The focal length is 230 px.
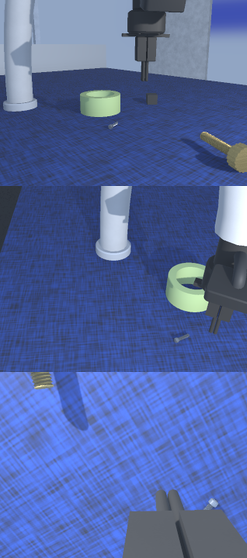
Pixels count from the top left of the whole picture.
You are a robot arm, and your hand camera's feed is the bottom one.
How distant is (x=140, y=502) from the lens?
0.246 metres

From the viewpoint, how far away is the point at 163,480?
0.237m

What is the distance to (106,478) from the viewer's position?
242 mm

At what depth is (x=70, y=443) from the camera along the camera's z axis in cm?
23.6

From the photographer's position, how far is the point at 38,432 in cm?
23.5

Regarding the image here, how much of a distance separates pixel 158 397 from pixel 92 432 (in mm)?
70

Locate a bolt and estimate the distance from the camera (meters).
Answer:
[211, 504], 0.231 meters

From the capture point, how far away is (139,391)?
217 millimetres

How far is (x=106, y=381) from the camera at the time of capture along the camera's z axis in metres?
0.217

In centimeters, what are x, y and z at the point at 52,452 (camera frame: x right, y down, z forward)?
(-6.9, -1.2, 23.9)

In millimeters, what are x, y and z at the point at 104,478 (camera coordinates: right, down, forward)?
(-19, 14, 242)

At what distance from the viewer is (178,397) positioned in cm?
21.5
